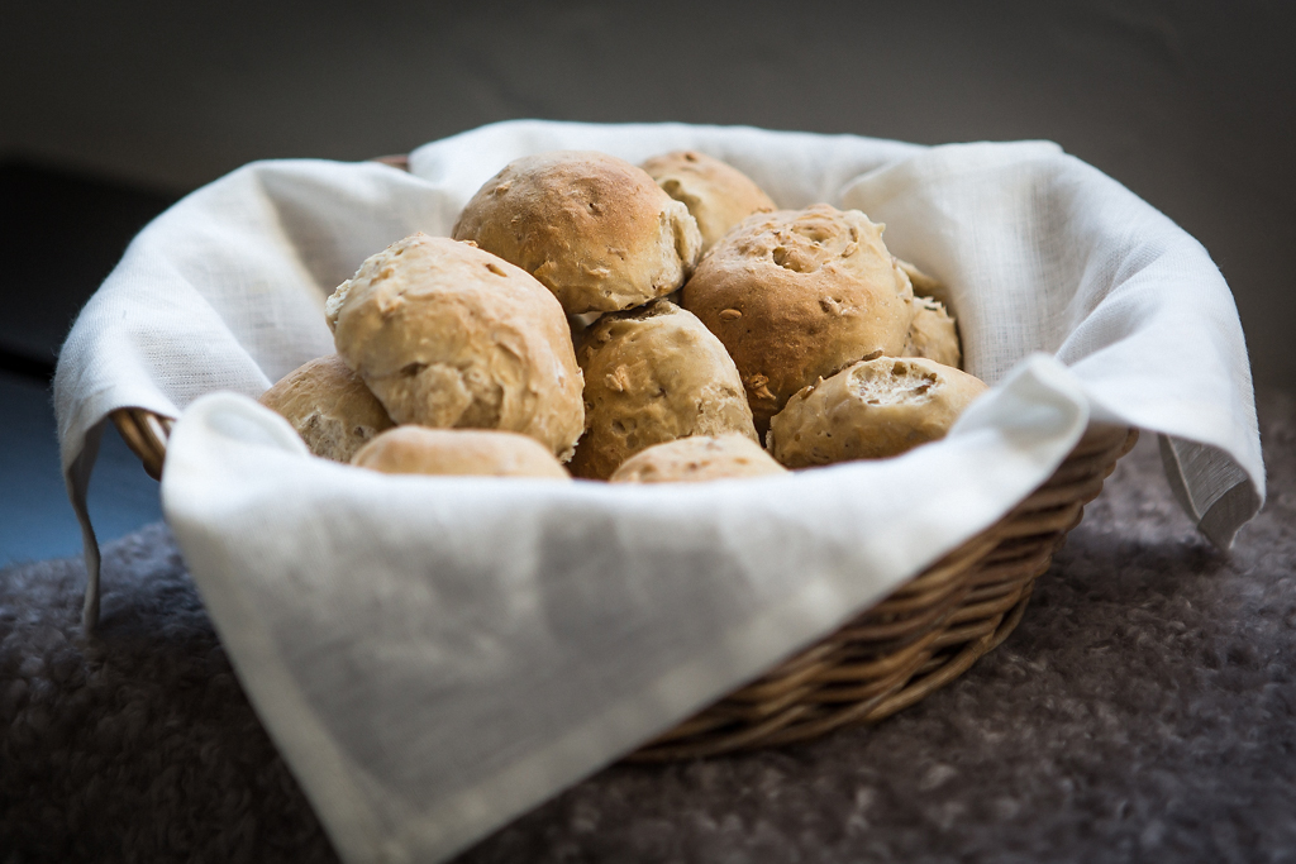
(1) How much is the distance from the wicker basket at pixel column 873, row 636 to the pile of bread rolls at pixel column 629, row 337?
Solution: 138 millimeters
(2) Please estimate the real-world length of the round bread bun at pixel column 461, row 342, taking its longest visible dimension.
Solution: 75 millimeters
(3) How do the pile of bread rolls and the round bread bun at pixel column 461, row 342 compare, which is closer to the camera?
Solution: the round bread bun
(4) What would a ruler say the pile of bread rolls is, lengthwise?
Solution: 216 millimeters
